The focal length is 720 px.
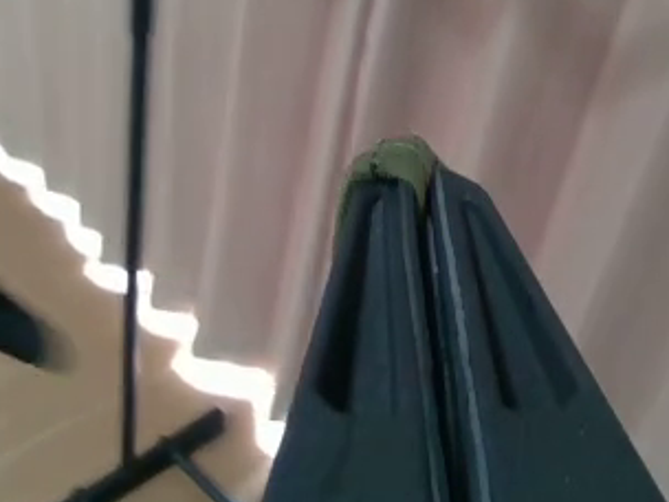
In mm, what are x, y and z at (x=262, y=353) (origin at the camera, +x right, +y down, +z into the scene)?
(-118, 172, 1223)

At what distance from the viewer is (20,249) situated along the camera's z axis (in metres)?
1.491

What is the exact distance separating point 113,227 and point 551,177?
0.907 m

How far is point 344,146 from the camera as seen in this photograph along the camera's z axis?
0.953 metres

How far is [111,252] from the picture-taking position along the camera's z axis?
4.684 feet

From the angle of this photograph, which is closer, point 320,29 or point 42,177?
point 320,29

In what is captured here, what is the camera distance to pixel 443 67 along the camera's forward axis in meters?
0.819

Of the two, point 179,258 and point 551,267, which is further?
point 179,258

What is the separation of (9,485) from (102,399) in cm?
19.3

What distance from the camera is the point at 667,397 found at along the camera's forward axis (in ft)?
2.666

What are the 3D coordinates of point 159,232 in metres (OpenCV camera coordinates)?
(-0.305, -0.034, 1.275)

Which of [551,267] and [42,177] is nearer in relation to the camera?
[551,267]

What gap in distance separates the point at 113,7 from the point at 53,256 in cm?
58.8

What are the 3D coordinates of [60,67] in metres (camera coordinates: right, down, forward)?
(-0.473, -0.320, 1.246)

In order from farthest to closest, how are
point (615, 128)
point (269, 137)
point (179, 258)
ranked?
point (179, 258) → point (269, 137) → point (615, 128)

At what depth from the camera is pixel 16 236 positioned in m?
1.527

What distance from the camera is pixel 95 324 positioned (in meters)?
1.352

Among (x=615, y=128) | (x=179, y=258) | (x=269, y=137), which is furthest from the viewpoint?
(x=179, y=258)

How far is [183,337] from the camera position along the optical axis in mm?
1346

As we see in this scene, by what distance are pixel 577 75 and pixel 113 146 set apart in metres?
0.860

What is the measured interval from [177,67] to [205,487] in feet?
2.092

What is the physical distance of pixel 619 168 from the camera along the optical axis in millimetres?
753

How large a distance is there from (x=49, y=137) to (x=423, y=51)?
85.1cm
